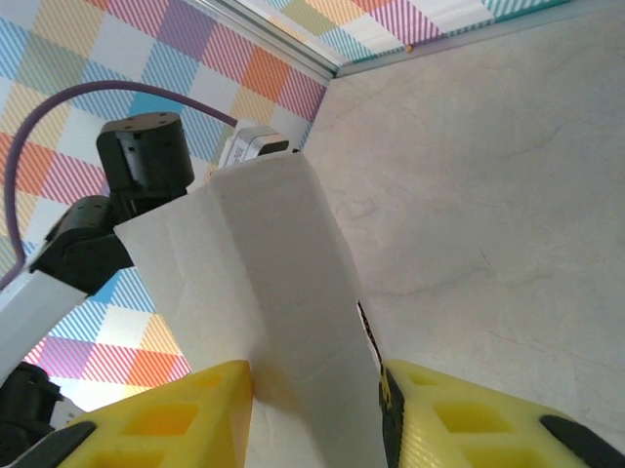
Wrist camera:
Input: Which one is farther, camera-wise: point [543, 18] or point [559, 113]?
Output: point [543, 18]
Input: Give the depth of point [393, 50] relative to the camera. (Unit: mm)
Output: about 662 mm
Input: How far does the camera sit from point [109, 382]? (Unit: mm)
Output: about 825 mm
Input: What distance separates point [479, 237] from the camera? (Unit: mm)
Output: about 392 mm
